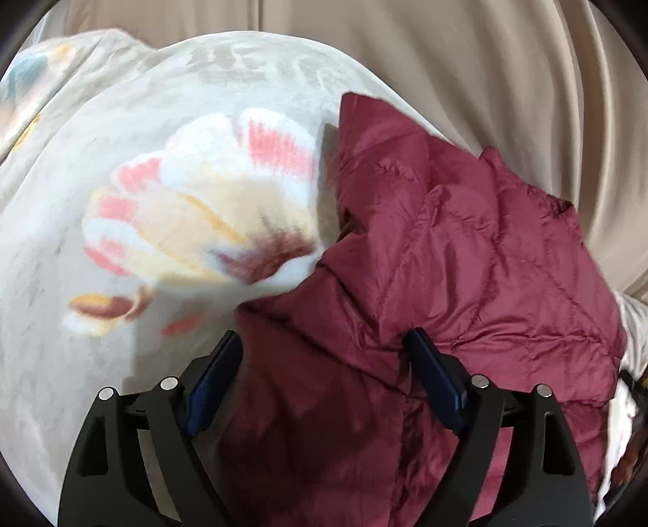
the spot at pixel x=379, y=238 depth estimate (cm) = 11
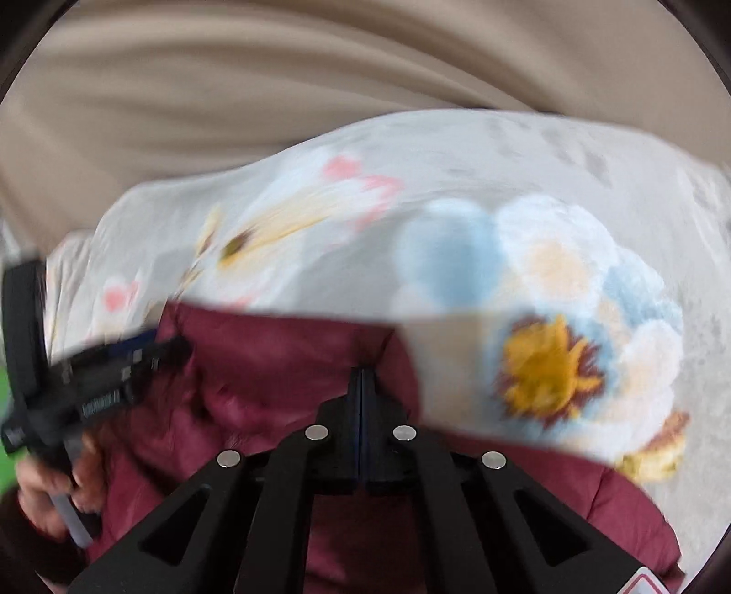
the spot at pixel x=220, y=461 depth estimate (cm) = 6
